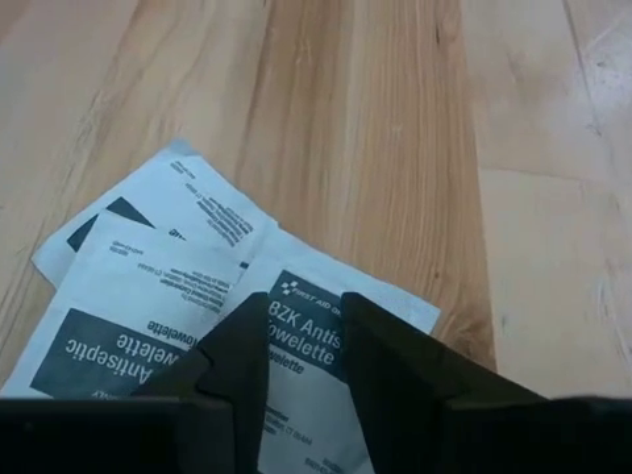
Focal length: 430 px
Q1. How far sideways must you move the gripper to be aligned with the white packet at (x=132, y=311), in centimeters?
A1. left by 4.6

